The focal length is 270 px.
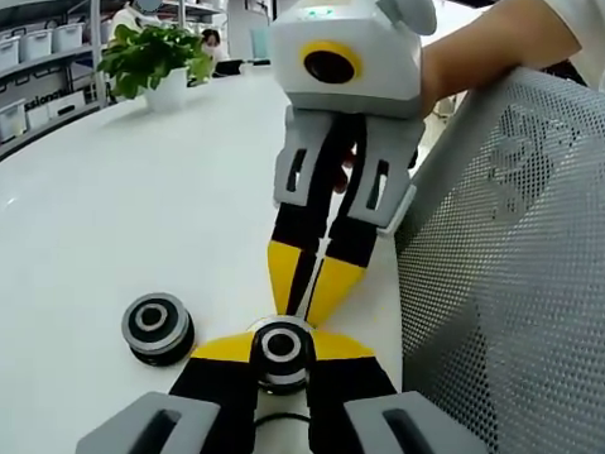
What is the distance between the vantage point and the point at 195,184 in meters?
0.298

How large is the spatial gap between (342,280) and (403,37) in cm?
12.2

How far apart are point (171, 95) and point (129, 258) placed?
67.8cm

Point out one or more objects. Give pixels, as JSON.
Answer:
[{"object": "mesh chair", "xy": [526, 283]}]

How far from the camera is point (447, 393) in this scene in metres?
0.119

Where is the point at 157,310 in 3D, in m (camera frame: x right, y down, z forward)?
(-0.082, 0.049, 0.132)

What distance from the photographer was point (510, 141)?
15.3cm

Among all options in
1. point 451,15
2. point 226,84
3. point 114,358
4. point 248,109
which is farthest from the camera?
point 451,15

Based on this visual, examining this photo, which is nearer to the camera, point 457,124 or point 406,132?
point 406,132

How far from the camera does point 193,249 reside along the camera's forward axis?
20.6 cm

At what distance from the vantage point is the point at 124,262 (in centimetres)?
18.5

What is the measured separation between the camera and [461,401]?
0.354 ft

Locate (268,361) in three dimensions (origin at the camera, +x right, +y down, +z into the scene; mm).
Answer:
(-16, 64, 116)

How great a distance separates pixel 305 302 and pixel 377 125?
0.116 meters

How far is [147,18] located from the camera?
3.196ft

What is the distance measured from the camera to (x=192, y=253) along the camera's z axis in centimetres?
20.2

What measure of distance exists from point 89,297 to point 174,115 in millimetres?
614

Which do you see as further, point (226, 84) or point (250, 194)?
point (226, 84)
